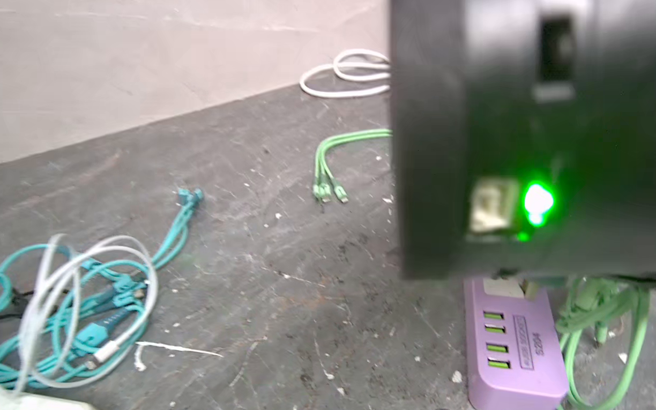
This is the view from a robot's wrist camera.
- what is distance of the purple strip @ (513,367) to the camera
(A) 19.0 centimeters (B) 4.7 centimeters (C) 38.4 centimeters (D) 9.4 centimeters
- (A) 19.0 centimeters
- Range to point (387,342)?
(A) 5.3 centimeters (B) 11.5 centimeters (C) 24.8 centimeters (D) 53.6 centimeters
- (C) 24.8 centimeters
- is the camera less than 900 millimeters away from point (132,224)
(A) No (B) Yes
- (B) Yes
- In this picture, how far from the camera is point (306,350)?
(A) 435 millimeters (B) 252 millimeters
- (B) 252 millimeters
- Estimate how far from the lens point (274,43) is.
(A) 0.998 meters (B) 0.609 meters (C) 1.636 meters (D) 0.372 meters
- (B) 0.609 meters
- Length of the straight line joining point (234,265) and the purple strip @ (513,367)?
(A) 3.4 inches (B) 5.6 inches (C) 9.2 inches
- (C) 9.2 inches
